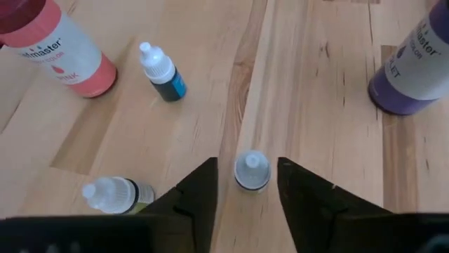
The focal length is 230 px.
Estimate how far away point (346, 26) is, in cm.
17.2
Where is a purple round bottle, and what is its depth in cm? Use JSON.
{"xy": [414, 67], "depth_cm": 11.1}
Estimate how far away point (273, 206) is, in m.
0.131
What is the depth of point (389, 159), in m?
0.134
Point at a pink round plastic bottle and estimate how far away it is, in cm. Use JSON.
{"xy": [62, 48], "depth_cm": 12.8}
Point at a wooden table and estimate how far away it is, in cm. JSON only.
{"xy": [315, 83], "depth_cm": 15.7}
